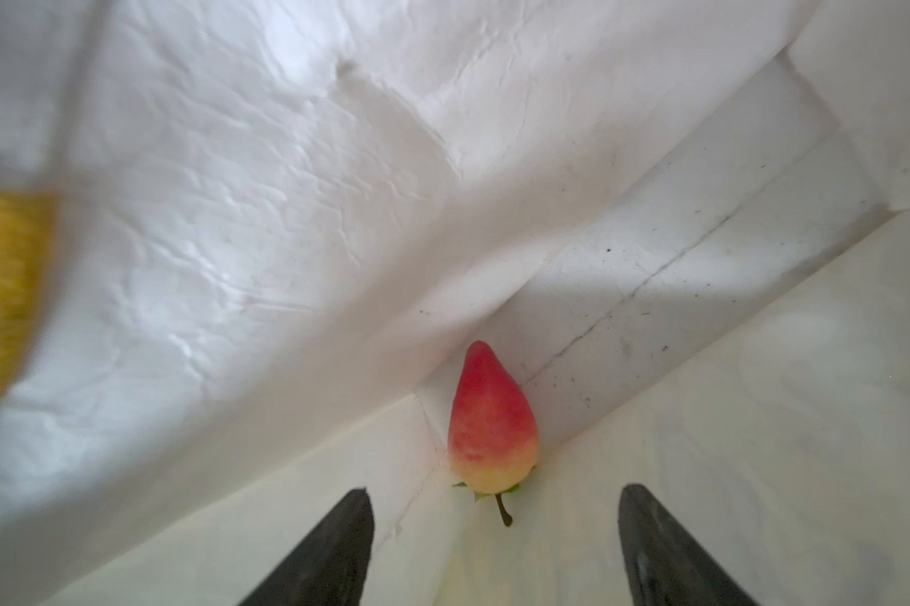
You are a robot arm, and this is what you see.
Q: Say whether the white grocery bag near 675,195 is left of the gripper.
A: No
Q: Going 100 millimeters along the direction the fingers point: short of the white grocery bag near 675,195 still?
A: Yes
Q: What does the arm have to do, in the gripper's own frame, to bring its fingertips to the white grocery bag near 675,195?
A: 100 millimeters to the right / 53 millimeters up / 133 millimeters forward
